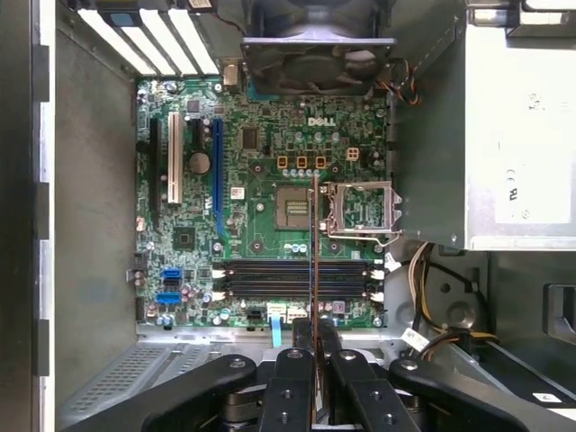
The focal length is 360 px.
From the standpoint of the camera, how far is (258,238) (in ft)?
1.144

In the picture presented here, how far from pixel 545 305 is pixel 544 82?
130mm

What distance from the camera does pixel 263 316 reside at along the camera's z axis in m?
0.350

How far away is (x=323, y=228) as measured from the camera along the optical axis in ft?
1.128

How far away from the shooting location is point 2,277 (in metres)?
0.192

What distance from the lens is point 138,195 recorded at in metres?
0.349

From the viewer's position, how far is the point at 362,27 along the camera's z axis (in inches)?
8.21

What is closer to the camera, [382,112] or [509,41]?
[509,41]

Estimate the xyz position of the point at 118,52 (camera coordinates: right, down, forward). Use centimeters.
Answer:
(-14.3, -14.1, 29.7)

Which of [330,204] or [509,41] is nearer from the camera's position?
[509,41]

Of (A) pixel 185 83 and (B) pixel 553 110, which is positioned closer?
(B) pixel 553 110

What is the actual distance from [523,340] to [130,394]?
0.312 m

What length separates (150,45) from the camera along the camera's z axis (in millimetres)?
283

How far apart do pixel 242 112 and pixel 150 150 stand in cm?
9.6

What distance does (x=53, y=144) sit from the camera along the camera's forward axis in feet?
0.660

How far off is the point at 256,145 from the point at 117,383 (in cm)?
23.5

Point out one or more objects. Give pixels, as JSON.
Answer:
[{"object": "ram", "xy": [313, 242]}]

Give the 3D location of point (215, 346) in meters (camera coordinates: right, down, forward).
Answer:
(-0.073, 0.126, 0.352)
